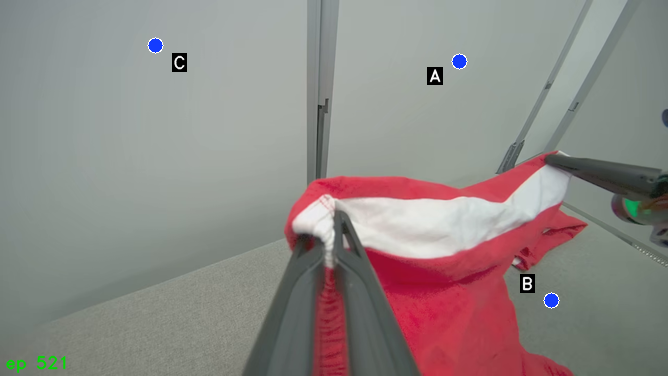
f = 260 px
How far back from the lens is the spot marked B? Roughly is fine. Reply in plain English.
The depth at the spot marked B is 14 inches.
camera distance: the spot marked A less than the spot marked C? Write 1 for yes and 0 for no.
0
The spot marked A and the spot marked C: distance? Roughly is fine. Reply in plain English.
Measured in 3D, the distance from the spot marked A to the spot marked C is 29 inches.
